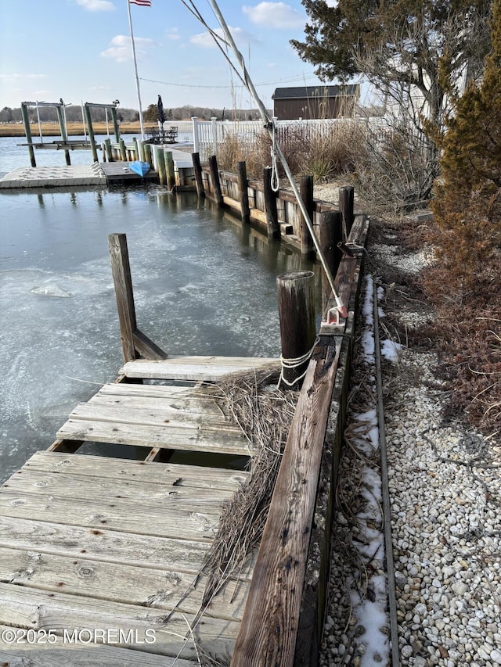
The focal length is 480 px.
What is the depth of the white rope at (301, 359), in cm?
323.2
